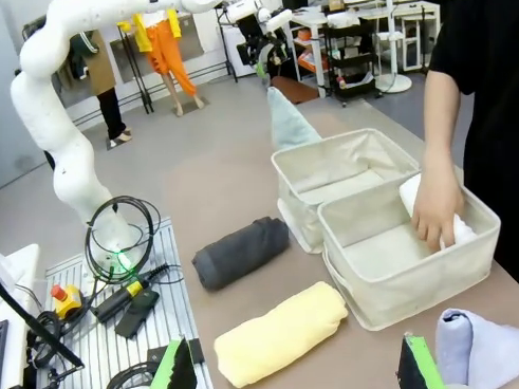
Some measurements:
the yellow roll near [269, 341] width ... 0.092 meters.
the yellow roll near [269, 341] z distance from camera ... 0.601 meters.
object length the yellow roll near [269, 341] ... 0.235 meters.
